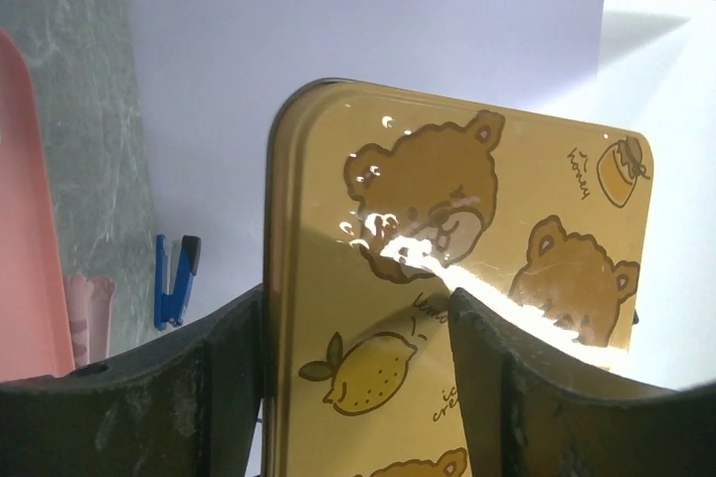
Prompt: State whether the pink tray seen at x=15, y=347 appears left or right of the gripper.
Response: Left.

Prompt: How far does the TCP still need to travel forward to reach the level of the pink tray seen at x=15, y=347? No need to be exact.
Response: 5 cm.

